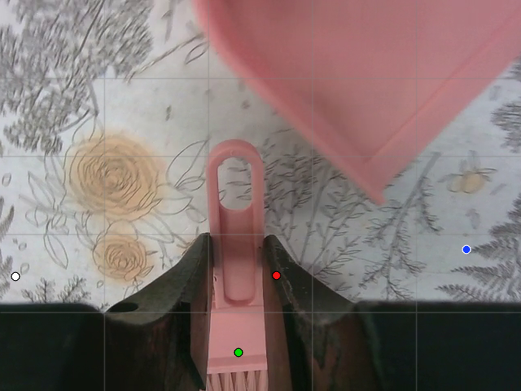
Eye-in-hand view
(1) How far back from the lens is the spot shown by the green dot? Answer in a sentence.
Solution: In camera coordinates, the spot shown by the green dot has a depth of 19.8 centimeters.
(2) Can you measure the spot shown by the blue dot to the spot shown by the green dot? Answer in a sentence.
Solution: Between the spot shown by the blue dot and the spot shown by the green dot, the distance is 13.4 centimeters.
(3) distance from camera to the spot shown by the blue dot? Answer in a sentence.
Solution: The estimated depth of the spot shown by the blue dot from the camera is 18.7 centimeters.
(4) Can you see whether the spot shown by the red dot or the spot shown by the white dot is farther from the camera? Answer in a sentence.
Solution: Measured from the camera, the farther of the spot shown by the red dot and the spot shown by the white dot is the spot shown by the white dot.
